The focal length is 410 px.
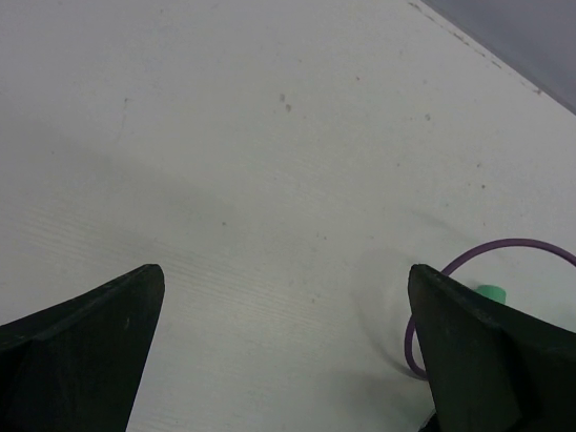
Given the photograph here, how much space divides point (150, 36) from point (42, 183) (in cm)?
15.1

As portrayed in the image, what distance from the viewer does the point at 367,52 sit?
45.0 cm

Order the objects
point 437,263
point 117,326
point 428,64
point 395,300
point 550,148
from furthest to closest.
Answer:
1. point 550,148
2. point 428,64
3. point 437,263
4. point 395,300
5. point 117,326

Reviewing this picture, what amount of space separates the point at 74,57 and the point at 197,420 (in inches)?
11.19

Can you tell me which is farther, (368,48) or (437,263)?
(368,48)

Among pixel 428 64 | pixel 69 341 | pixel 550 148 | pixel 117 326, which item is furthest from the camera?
pixel 550 148

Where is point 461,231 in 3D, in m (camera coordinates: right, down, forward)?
(0.193, 0.017, 0.445)

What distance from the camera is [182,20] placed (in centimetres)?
36.3

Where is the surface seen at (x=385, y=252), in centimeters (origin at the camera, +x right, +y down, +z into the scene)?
(9.4, 3.6, 39.3)

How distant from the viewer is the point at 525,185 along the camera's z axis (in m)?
0.514

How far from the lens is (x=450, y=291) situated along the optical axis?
10.9cm

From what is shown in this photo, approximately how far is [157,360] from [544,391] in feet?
0.888

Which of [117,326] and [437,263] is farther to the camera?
[437,263]

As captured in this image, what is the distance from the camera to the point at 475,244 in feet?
1.473

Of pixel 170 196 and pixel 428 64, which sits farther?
pixel 428 64

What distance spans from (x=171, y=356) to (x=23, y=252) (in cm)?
11.9

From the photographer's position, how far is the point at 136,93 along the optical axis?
1.082 ft

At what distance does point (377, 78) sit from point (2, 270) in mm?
381

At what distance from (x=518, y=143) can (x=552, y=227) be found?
11.9cm

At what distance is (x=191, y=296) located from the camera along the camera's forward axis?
308mm

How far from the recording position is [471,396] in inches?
3.61

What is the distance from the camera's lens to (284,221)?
35.5cm

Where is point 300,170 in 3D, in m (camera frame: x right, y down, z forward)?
(0.011, -0.041, 0.375)
